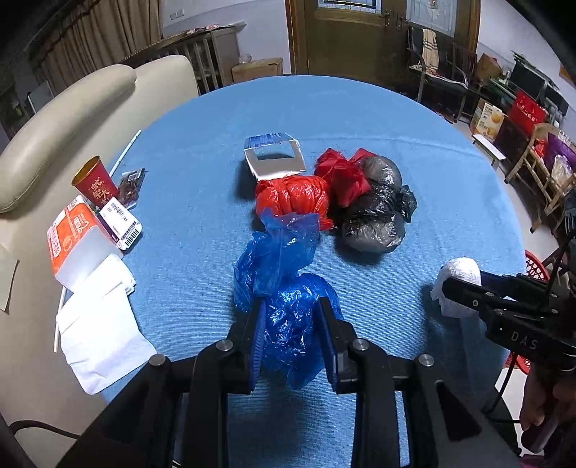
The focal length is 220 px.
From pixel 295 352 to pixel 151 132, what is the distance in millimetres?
597

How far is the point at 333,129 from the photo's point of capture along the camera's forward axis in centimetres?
33.8

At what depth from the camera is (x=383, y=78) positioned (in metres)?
1.854

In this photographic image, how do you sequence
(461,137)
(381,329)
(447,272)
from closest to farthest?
(447,272), (381,329), (461,137)

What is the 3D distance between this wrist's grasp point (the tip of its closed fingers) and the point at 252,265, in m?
0.032

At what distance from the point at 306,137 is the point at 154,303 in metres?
0.320

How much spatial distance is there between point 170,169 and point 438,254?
15.99 inches

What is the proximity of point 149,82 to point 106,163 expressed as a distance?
1.050 feet

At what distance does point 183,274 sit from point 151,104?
24.78 inches

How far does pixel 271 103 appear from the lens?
1.364ft

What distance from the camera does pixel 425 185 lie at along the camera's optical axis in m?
0.256

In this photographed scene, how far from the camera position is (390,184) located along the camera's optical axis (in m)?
0.200

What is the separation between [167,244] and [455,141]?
21.68 inches

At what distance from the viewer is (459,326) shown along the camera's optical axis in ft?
0.522

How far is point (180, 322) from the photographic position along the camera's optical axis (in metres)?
0.188

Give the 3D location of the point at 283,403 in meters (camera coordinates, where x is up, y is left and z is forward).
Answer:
(-0.125, 0.003, 0.147)

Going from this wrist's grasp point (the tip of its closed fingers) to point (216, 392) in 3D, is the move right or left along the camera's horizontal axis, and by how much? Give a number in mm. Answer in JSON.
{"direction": "left", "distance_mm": 20}

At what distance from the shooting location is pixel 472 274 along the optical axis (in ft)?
0.429

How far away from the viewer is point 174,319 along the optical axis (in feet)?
0.622

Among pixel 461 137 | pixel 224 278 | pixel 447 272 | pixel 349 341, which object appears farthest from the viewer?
pixel 461 137

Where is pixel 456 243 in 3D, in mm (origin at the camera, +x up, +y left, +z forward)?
(6, -202, 206)

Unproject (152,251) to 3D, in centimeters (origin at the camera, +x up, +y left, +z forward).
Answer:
(-0.4, 16.5, 23.4)

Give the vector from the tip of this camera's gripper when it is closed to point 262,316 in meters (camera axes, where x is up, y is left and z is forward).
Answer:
(0.004, 0.011, -0.034)

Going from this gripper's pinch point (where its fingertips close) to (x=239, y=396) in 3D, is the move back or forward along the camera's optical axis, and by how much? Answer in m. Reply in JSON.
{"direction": "forward", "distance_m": 0.020}

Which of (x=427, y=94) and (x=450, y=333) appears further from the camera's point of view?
(x=427, y=94)

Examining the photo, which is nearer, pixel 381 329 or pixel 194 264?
pixel 381 329

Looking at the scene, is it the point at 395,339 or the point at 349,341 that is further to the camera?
the point at 395,339
